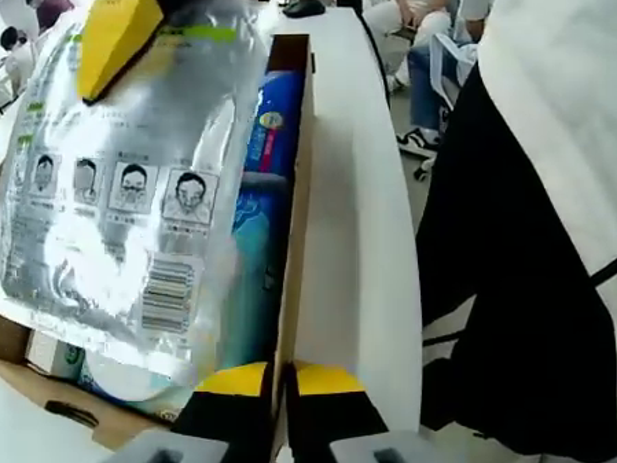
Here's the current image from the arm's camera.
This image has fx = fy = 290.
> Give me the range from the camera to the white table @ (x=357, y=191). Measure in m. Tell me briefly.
The white table @ (x=357, y=191) sits about 0.233 meters away.
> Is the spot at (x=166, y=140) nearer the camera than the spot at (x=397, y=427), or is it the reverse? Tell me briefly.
The spot at (x=166, y=140), I think.
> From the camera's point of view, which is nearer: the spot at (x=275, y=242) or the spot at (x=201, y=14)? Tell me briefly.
I'd say the spot at (x=201, y=14).
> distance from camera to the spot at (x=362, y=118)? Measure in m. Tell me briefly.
Depth: 0.285 meters.
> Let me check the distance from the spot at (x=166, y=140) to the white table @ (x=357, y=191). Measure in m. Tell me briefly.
About 0.170 meters apart.
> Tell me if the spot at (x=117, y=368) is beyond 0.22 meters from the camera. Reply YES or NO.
NO
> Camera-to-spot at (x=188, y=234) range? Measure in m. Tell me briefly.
Maybe 0.090 meters.
